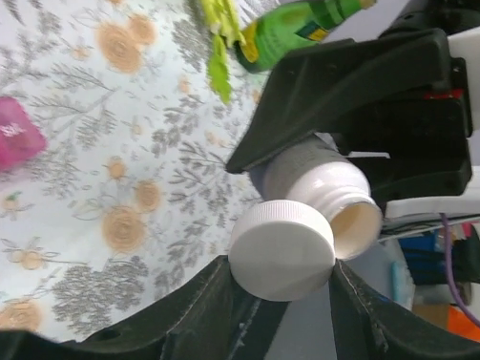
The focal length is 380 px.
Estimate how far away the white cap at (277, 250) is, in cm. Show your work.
Physical span ≈ 3.6 cm
Edge pixels: (229, 250), (334, 250)
Span in pixels = 334 − 229 = 105 px
Distance = focal length × physical span / span in pixels = 380 × 3.6 / 105 = 13.0 cm
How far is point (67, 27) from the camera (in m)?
0.309
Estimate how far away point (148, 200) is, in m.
0.354
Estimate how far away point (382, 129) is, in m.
0.231
